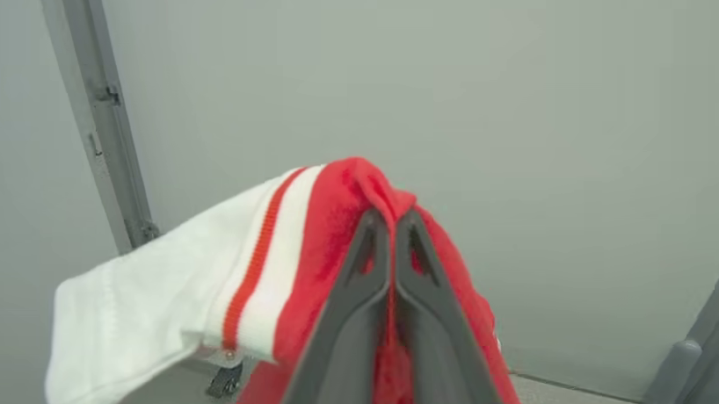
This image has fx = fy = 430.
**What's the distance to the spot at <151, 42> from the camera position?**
Approximately 0.672 m

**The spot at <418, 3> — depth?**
Approximately 0.526 m

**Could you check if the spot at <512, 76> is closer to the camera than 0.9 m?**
Yes

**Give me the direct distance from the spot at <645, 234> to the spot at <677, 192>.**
Approximately 0.069 m

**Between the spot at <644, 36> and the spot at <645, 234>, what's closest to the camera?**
The spot at <644, 36>

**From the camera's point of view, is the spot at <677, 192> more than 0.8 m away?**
No

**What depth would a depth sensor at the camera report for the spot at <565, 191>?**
Approximately 0.575 m

